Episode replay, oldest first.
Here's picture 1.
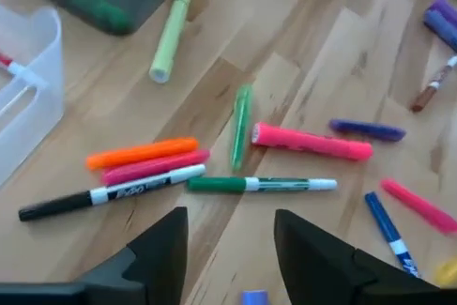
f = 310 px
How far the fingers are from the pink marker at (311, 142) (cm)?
19.2cm.
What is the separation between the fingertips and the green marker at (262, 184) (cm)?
14.9cm.
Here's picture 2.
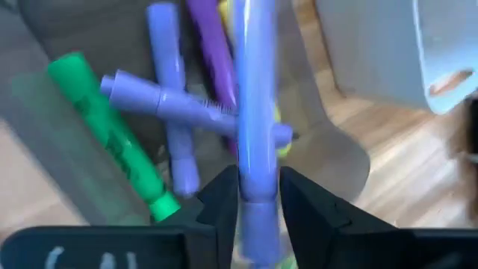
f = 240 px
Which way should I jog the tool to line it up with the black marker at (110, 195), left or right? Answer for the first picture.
Left.
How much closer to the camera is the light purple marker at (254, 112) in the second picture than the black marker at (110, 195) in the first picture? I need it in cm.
12.6cm.
